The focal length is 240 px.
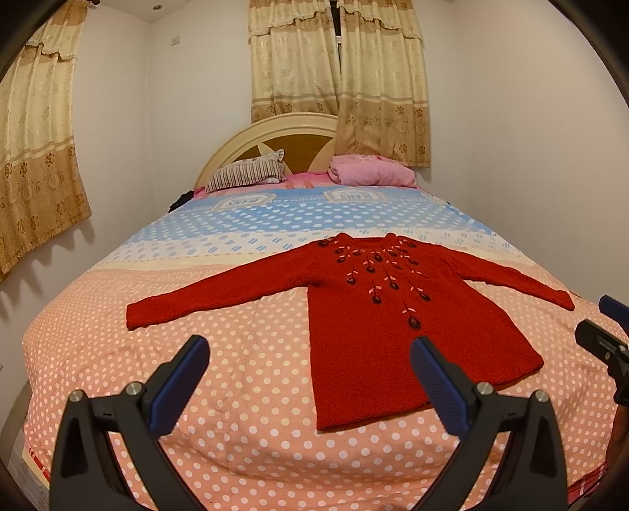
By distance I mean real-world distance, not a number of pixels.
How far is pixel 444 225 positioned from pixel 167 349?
2.971ft

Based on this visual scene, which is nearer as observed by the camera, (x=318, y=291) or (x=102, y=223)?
(x=318, y=291)

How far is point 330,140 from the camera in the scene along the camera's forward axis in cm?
172.3

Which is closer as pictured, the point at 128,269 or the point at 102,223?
the point at 128,269

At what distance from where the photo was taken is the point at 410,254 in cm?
57.5

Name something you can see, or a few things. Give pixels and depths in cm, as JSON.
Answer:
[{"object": "bed", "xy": [244, 413], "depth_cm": 24.0}, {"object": "headboard", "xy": [275, 130], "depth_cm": 170.4}, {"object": "pink pillow", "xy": [372, 171], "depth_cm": 139.6}, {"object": "small red knitted sweater", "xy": [397, 326], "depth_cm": 34.1}, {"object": "striped pillow", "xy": [248, 175], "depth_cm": 161.7}]

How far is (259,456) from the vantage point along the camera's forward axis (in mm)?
204

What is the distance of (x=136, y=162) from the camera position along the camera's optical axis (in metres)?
1.626

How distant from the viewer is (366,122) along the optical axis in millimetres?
1623

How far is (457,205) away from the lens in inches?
76.48

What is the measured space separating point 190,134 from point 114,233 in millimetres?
1089

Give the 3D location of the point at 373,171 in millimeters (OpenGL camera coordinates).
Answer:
(417, 611, -1395)

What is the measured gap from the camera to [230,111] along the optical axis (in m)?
1.665

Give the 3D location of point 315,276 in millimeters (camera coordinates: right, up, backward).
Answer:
(17, -15, -482)

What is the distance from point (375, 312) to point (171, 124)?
7.764ft

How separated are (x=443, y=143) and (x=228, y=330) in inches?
88.24

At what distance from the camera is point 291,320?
38.4 cm

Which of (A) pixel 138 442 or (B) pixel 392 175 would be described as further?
(B) pixel 392 175
